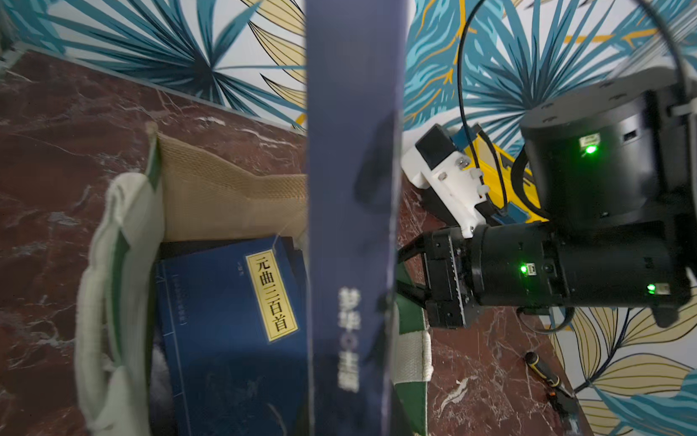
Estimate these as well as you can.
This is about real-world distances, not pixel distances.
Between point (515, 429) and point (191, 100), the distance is 856 mm.
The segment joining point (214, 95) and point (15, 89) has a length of 289 mm.
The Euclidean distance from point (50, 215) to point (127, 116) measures 202 mm.
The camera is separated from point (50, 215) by 360 mm.
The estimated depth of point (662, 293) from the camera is 151 mm.
